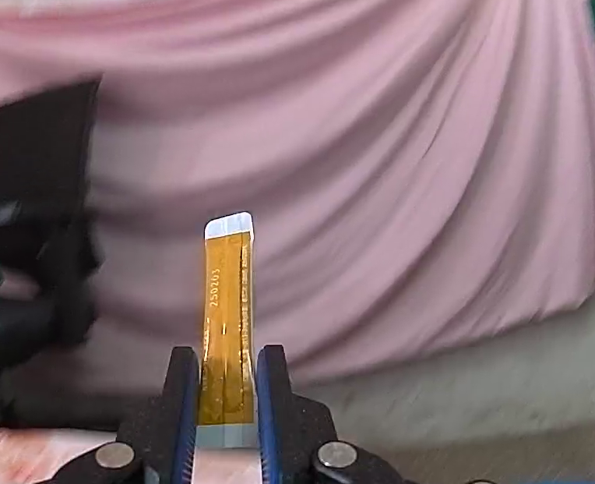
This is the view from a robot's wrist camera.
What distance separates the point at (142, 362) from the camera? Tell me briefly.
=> The camera is separated from the point at (142, 362) by 1.111 metres.
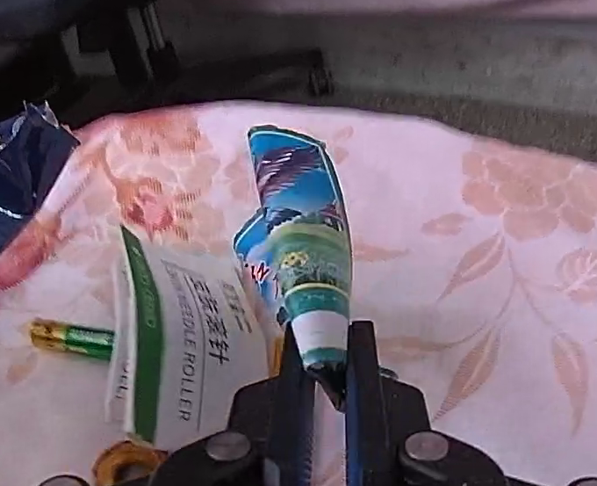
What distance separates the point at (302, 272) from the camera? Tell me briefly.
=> The camera is separated from the point at (302, 272) by 0.124 metres.
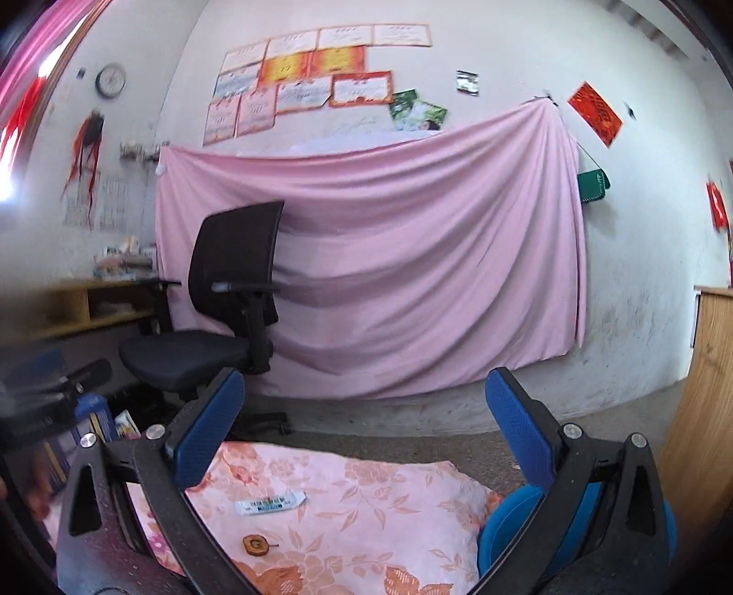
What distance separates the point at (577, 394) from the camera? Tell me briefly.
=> The camera is separated from the point at (577, 394) by 1.007 metres.
